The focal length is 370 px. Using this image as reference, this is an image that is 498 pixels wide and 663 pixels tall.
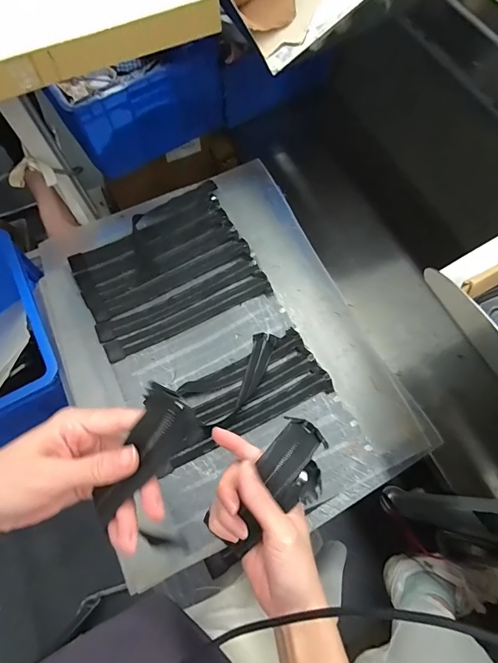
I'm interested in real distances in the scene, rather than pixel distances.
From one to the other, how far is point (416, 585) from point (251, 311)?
50.7cm

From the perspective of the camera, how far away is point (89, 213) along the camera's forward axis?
0.781 meters

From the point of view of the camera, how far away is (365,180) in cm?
85.3

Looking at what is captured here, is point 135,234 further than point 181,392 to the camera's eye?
Yes

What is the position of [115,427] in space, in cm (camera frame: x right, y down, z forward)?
(-8.6, 6.2, 24.0)

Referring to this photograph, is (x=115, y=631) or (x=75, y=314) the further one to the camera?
(x=75, y=314)

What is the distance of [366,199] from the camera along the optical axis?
86.0 centimetres

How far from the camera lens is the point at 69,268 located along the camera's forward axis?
0.681 meters

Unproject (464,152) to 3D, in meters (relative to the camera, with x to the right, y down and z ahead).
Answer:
(0.689, -0.574, 1.193)

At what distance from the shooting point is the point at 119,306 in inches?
25.68

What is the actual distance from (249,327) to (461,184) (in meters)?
1.039

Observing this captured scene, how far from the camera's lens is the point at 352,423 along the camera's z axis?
55.6cm

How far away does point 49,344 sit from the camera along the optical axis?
25.86 inches

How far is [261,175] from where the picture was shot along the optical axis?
739 millimetres

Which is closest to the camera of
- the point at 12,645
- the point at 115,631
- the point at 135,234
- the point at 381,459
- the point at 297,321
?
the point at 115,631

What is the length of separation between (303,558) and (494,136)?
51.68 inches

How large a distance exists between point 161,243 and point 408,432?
525 mm

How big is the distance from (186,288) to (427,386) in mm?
506

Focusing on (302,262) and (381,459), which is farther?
(302,262)

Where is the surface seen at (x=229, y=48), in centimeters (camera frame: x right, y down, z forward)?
(-4.6, -66.8, 87.7)

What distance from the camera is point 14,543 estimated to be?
87.8 centimetres

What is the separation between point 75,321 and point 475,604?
76.3 centimetres

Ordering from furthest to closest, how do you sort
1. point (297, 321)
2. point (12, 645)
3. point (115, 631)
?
point (12, 645) → point (297, 321) → point (115, 631)
